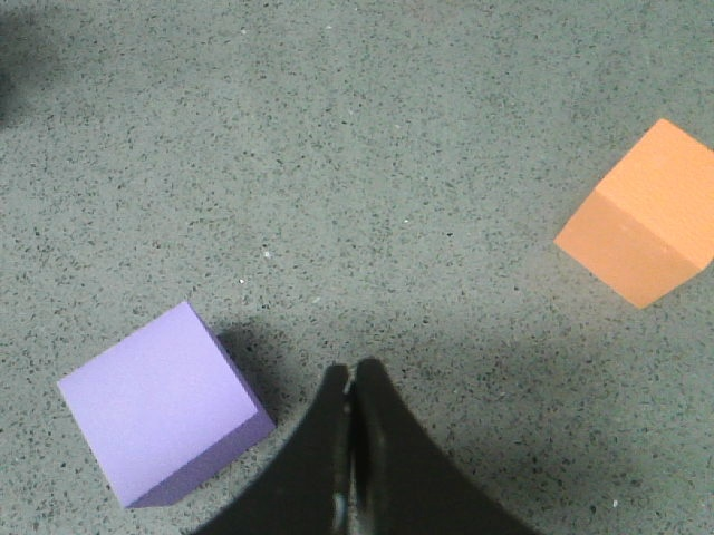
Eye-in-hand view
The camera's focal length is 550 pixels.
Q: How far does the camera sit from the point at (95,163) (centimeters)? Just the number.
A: 33.9
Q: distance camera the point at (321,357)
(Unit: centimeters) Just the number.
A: 29.4
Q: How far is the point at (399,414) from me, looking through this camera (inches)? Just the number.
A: 3.4
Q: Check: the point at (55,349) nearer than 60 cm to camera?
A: yes
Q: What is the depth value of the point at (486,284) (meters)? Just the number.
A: 0.311
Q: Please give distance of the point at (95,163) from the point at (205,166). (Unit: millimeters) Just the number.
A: 67
